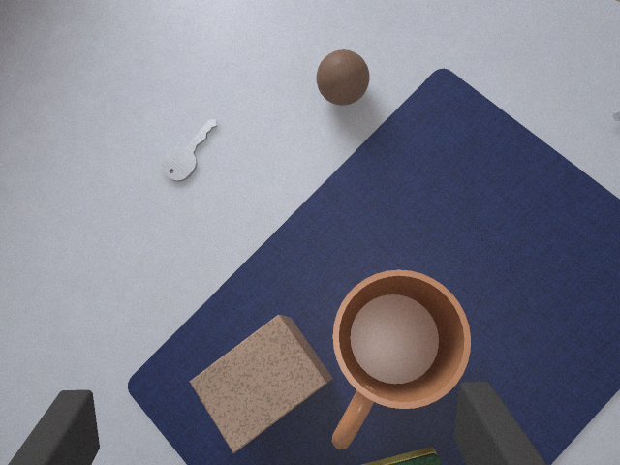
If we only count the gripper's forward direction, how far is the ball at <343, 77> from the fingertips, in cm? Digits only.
23.9

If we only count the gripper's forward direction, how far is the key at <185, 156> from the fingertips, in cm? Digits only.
27.2

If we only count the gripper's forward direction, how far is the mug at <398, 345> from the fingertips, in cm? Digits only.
16.9

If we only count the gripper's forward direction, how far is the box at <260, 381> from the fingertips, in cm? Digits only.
13.9

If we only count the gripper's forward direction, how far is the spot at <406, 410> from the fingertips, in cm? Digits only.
15.0

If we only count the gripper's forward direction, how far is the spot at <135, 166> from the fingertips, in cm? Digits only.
28.0

